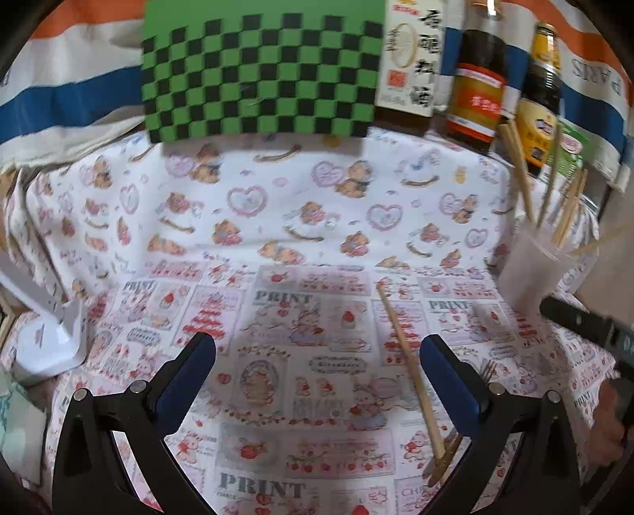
So how far away from us is the green checkered box @ (258, 71) in this picture? Measure in cm. Leave out the unit.
12.0

Tell me how much more distant the wooden-handled utensil @ (412, 376) is than pixel (372, 449). Measure in cm. Leave out the unit.
4.5

Who is nearer to the camera, pixel (510, 199) or pixel (337, 351)?
pixel (337, 351)

How far off is the wooden-handled utensil @ (412, 376) from the green checkered box @ (258, 71)? Measure in cm. Leave out the unit.
25.1

